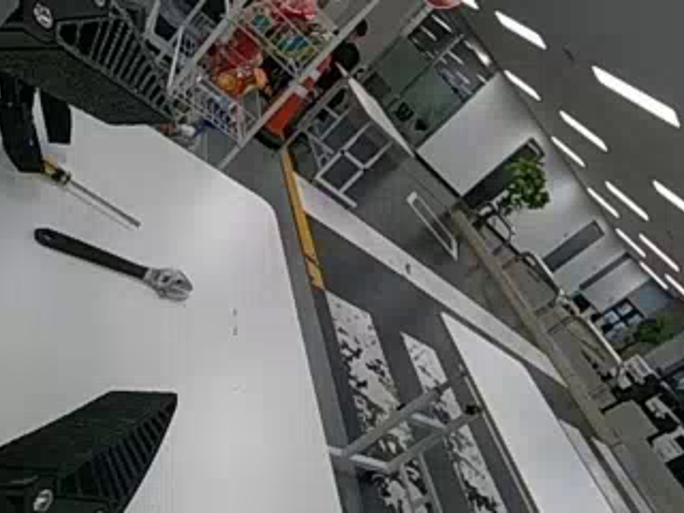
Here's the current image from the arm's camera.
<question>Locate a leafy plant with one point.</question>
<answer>(526, 184)</answer>
